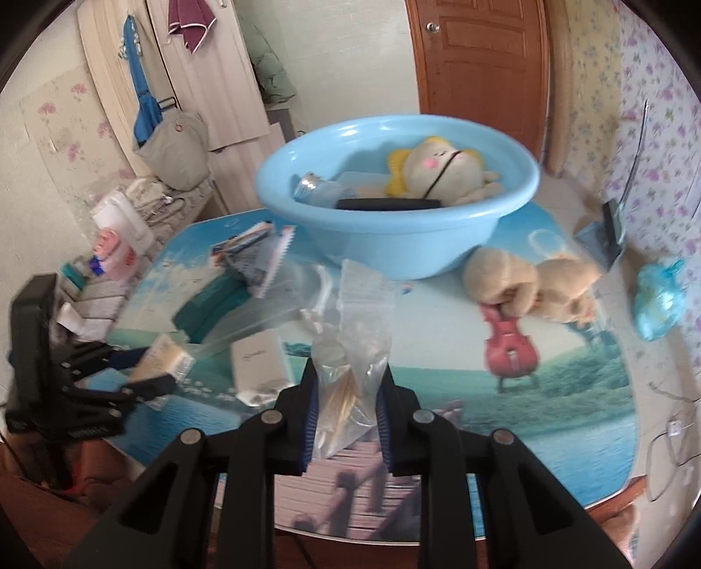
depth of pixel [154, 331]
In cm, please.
24.6 cm.
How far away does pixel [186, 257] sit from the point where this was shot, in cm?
32.9 cm.
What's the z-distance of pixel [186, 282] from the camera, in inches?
11.5 in.
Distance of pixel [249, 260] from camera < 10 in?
Yes.
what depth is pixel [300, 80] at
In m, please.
1.140 m.
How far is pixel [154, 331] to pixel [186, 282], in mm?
75 mm.
